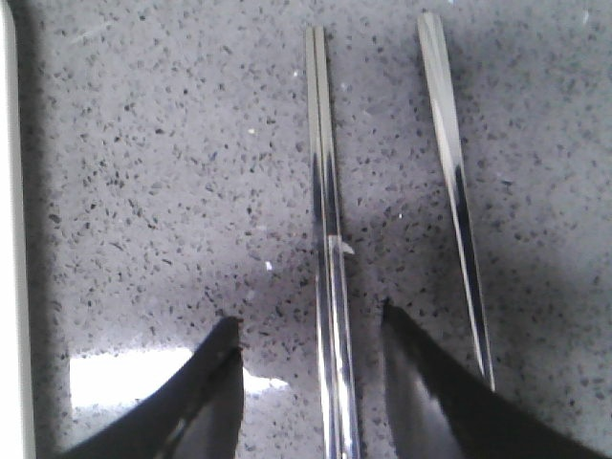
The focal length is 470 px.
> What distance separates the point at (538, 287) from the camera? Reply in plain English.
Looking through the camera, the point at (538, 287) is about 16.7 centimetres away.
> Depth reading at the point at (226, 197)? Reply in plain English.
The z-distance from the camera to the point at (226, 197) is 17.1 centimetres.
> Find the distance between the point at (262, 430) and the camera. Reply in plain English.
Looking through the camera, the point at (262, 430) is about 16.7 centimetres away.
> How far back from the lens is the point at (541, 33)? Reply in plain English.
The estimated depth of the point at (541, 33) from the camera is 17.1 centimetres.
